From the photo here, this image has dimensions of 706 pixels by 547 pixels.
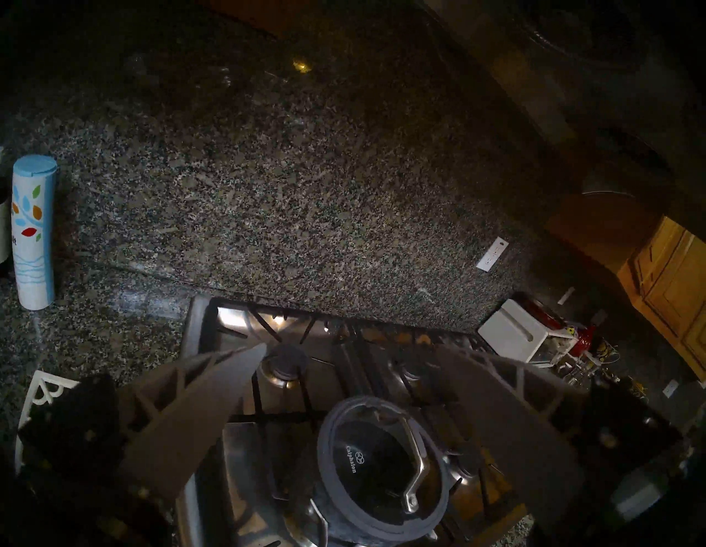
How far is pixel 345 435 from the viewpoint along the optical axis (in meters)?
0.256

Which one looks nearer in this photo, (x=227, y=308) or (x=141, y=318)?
(x=141, y=318)

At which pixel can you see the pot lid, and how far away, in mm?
[381,465], 243 mm

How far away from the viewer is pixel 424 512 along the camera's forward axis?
0.210 m

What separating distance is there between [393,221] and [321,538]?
552mm

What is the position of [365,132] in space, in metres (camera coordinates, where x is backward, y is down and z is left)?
(-0.464, -0.255, -0.024)

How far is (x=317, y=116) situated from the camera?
42.2 centimetres

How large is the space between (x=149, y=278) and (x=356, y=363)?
1.403 ft

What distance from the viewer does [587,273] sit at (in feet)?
3.951

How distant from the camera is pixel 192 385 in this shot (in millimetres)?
69

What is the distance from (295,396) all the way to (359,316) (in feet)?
1.245

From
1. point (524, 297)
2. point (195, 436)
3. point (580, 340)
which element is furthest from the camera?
point (580, 340)

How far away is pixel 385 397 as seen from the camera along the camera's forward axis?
471 mm

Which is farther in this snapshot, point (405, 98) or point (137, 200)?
point (405, 98)

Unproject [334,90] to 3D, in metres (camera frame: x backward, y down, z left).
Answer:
(-0.406, -0.299, 0.028)

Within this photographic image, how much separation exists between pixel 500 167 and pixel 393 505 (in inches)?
27.64

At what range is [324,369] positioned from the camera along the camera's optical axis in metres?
0.462

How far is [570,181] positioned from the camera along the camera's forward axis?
73.3 centimetres
